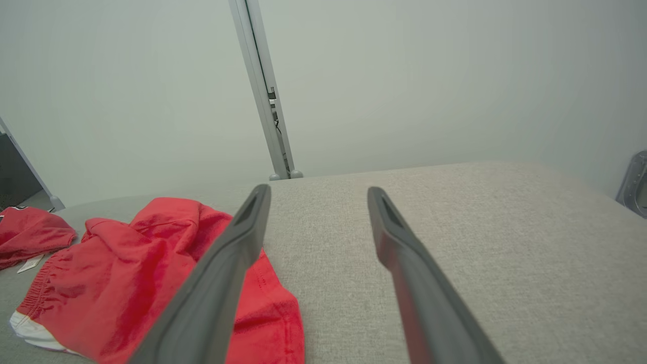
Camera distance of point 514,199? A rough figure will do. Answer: 31 centimeters
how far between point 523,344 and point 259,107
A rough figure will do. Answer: 69 centimeters
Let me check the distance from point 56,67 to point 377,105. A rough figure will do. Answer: 96 centimeters
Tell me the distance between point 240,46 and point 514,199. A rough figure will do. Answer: 66 centimeters
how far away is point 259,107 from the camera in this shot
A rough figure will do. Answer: 69 centimeters
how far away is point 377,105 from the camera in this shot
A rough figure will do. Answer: 66 centimeters
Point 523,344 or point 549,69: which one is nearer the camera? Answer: point 523,344
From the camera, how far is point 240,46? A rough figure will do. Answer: 62 centimeters
